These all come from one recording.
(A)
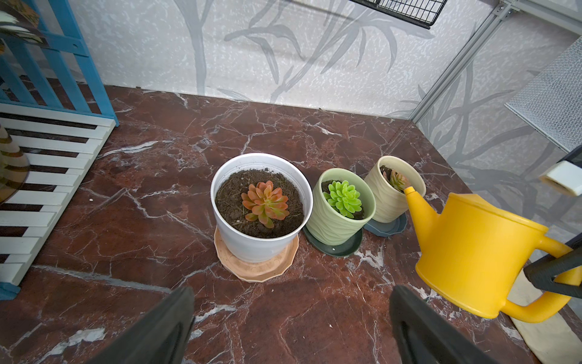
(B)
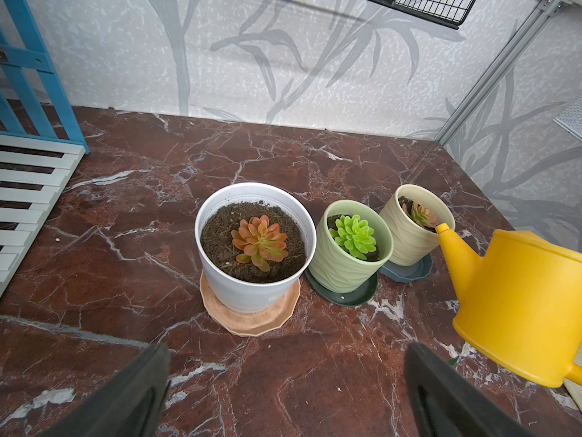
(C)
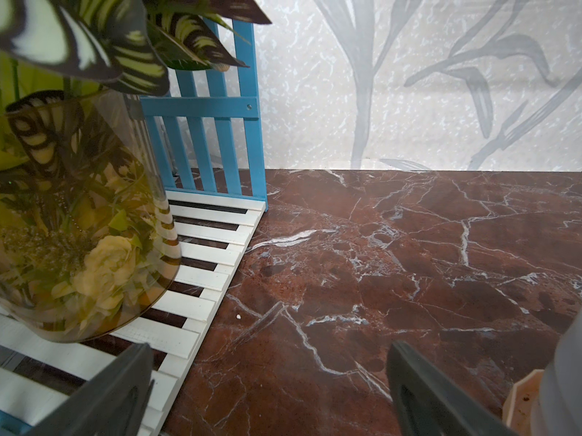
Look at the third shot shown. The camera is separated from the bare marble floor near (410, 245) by 12.0 inches.
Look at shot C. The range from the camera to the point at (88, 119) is 5.6 inches.
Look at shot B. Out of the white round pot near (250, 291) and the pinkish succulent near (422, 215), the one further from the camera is the pinkish succulent.
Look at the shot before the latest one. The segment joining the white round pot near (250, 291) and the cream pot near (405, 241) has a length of 10.9 inches.
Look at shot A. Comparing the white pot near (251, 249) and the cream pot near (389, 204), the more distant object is the cream pot.
